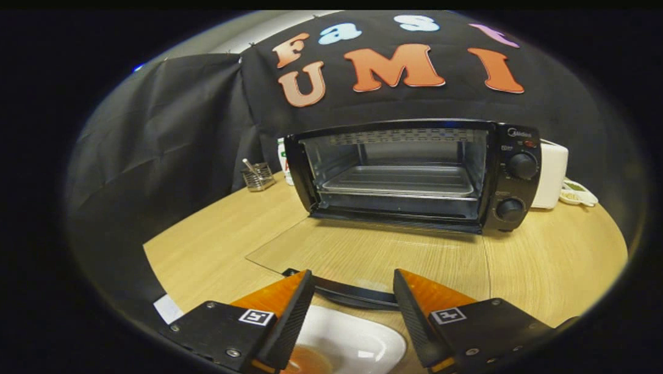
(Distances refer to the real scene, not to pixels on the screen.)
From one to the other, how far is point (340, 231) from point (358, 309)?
0.545 ft

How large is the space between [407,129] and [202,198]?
39.85 inches

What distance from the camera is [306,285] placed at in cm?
12.1

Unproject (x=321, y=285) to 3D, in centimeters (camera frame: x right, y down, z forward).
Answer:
(-1.3, 11.7, 18.3)

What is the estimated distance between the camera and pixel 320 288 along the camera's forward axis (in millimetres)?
178

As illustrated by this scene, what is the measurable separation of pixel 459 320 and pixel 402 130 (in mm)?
234

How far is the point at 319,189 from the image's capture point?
0.345m

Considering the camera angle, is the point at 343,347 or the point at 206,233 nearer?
the point at 343,347

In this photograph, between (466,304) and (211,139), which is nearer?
(466,304)

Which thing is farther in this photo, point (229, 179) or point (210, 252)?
point (229, 179)

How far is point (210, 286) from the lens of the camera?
0.214 meters

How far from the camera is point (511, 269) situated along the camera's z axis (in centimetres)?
13.1

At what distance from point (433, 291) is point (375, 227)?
0.211 meters

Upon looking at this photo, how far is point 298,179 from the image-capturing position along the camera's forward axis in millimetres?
336

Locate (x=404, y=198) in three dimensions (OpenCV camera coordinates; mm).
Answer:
(104, 19, 269)

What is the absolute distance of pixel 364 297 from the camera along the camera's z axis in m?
0.152

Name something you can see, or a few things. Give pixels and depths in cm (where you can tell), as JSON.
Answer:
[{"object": "white plate", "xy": [358, 343]}, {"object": "toaster oven", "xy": [415, 176], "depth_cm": 31.5}]

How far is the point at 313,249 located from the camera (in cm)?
28.1
